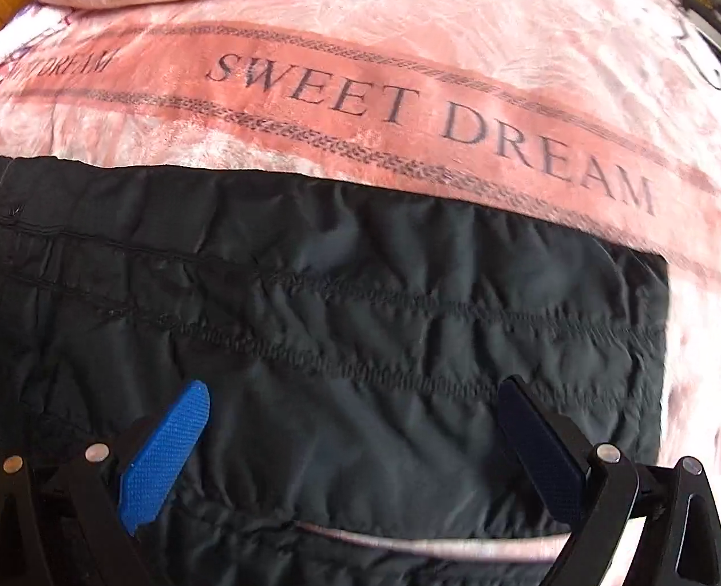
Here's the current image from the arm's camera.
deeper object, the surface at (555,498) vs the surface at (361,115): the surface at (361,115)
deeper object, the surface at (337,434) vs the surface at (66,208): the surface at (66,208)
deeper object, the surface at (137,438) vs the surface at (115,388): the surface at (115,388)
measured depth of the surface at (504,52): 25.4 centimetres
